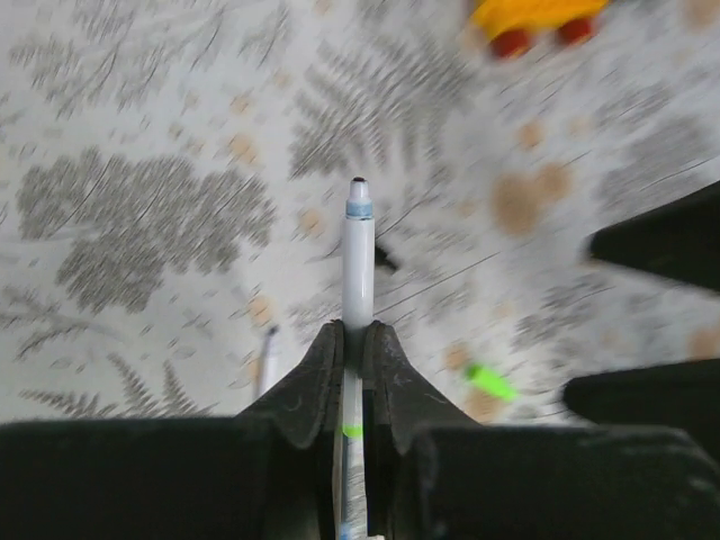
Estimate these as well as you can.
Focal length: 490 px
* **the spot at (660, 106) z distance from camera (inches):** 16.1
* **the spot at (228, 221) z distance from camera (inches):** 11.2
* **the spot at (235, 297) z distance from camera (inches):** 11.1
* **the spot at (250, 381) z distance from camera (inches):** 11.1
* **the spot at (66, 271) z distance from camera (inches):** 10.0
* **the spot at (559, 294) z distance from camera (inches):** 14.1
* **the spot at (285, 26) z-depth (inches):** 11.9
